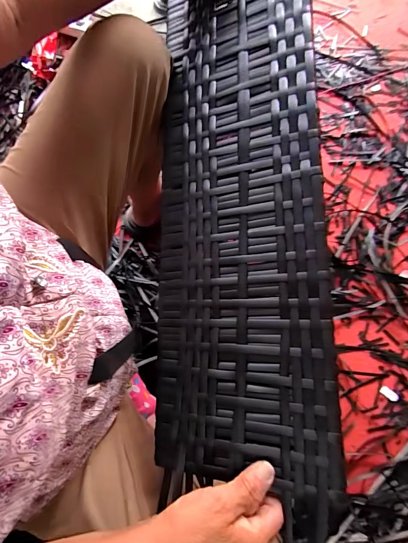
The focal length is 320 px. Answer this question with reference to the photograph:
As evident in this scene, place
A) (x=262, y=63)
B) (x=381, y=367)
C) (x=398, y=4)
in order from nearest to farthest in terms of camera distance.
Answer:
(x=262, y=63) < (x=381, y=367) < (x=398, y=4)

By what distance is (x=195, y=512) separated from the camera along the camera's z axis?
0.263 meters

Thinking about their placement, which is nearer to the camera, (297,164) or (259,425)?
(259,425)

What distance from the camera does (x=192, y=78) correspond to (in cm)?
43.9

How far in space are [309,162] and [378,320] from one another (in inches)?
27.16

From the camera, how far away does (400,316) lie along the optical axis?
3.047 ft

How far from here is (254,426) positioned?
326 mm

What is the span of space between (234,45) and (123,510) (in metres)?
0.572

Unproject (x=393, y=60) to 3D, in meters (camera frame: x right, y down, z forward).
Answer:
(0.556, -0.646, 1.117)

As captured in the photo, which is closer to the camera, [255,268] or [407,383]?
[255,268]

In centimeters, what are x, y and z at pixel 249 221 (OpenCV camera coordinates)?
(4.5, -5.4, 37.3)

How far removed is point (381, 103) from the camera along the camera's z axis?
42.56 inches

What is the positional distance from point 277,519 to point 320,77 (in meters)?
1.151

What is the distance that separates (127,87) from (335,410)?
42.5 centimetres

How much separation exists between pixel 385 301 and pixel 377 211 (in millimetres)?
251

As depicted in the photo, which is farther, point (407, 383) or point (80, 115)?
point (407, 383)

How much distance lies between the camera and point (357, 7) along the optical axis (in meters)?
1.143

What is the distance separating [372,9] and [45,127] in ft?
4.053

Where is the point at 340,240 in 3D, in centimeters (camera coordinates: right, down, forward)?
(35.4, -8.1, 94.6)

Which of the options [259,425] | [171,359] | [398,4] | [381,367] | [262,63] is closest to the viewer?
[259,425]

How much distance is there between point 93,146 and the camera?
40.3 cm

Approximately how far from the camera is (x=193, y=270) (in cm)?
37.8

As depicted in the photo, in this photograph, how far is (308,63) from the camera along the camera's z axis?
39.5 centimetres
